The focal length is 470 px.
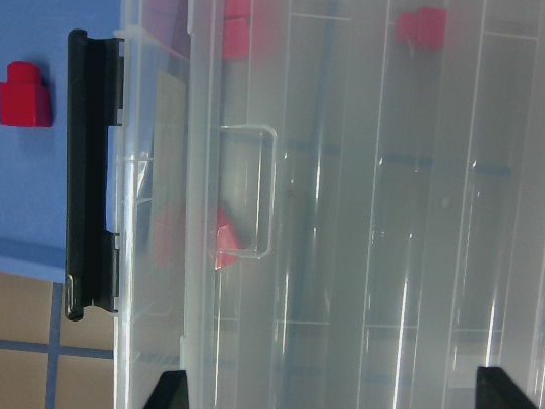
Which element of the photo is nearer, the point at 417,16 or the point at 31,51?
the point at 417,16

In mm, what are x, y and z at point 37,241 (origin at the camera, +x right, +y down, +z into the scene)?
(-229, 36, 468)

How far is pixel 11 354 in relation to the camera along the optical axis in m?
0.49

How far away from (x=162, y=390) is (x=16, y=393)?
17.81 inches

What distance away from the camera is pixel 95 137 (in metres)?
0.29

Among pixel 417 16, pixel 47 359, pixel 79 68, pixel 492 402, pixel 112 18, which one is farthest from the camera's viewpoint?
pixel 47 359

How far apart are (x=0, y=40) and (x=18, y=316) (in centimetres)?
26.7

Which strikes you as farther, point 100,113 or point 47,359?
point 47,359

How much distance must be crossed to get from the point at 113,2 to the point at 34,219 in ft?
0.72

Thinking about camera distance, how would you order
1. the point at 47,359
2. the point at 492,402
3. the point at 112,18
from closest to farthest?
the point at 492,402
the point at 112,18
the point at 47,359

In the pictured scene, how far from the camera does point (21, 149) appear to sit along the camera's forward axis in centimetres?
45.9

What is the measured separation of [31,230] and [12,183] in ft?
0.16

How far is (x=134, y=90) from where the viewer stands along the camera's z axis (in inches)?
11.61

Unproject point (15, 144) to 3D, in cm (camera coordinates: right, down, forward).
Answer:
(-24.3, -5.6, 45.8)

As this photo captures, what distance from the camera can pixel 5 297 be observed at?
0.48 meters

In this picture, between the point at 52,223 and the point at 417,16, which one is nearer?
the point at 417,16

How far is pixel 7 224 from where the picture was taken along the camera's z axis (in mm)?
466

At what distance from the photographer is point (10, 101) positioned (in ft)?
1.39

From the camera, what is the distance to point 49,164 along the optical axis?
460 millimetres

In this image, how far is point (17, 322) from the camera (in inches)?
19.02

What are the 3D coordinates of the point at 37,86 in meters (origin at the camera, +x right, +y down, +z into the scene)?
(-0.209, -0.105, 0.430)

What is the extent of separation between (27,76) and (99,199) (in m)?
0.20

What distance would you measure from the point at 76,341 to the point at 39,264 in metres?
0.09
